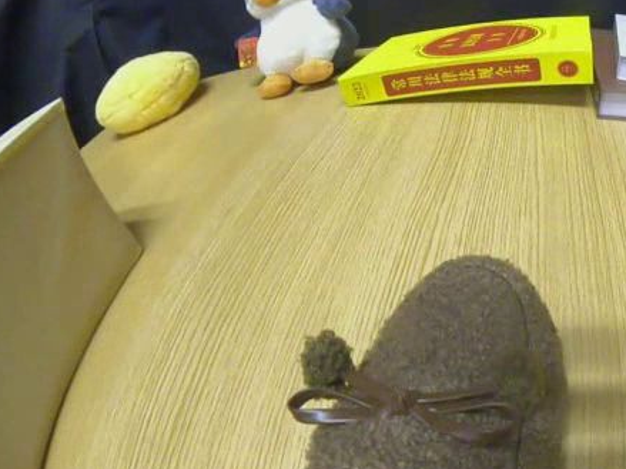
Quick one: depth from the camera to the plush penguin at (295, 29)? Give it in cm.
56.7 cm.

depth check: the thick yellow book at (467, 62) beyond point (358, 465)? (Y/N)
Y.

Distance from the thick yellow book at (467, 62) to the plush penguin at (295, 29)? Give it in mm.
264 mm.

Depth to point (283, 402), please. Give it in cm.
23.5 cm.

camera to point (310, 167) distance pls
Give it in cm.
42.1 cm.

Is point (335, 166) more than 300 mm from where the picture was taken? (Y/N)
Y.

